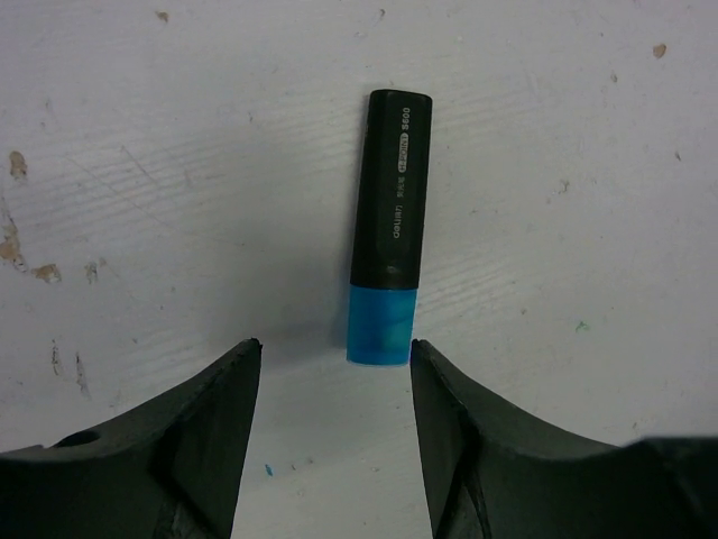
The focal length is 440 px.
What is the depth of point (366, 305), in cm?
17.1
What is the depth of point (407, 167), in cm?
16.2
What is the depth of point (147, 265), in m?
0.16
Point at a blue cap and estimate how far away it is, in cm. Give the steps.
Position in the image: (379, 313)
Edge pixels: (379, 365), (383, 289)
Size in pixels = √((383 - 379)² + (365 - 289)²) = 76 px
Actual size ≈ 3.2 cm
Distance from the camera = focal length × actual size / size in pixels = 440 × 3.2 / 76 = 18.5 cm
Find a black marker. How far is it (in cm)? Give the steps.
Position in the image: (395, 163)
Edge pixels: (377, 364), (401, 91)
Size in pixels = √((401 - 377)² + (364 - 91)²) = 274 px
Actual size ≈ 10.4 cm
Distance from the camera = focal length × actual size / size in pixels = 440 × 10.4 / 274 = 16.7 cm
